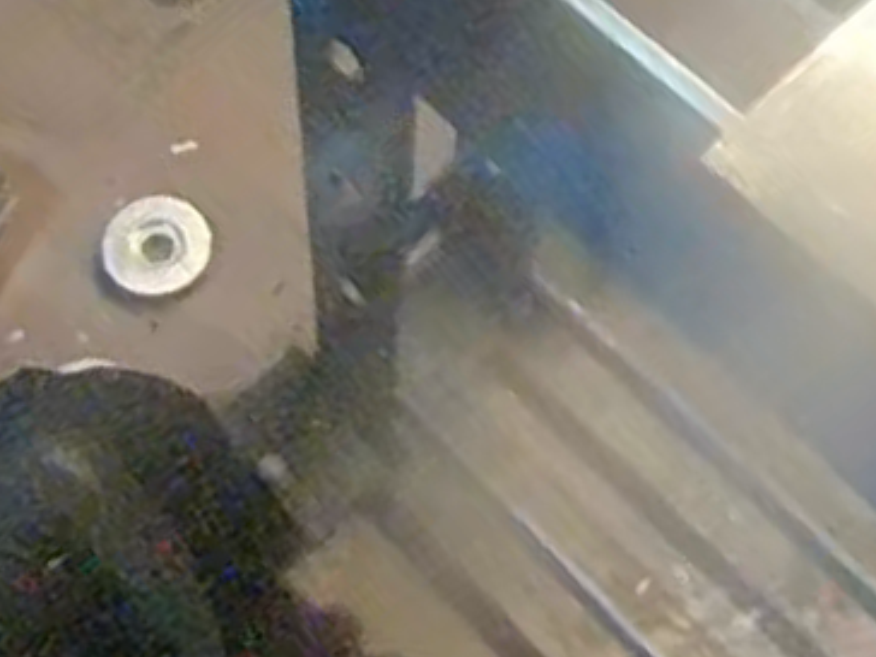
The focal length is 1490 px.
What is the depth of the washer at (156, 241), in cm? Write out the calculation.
Edges: (98, 247), (213, 247)
Actual size ≈ 8.0 cm
Apparent size = 213 - 98 = 115 px
Depth = focal length × actual size / apparent size = 1490 × 8.0 / 115 = 103.7 cm
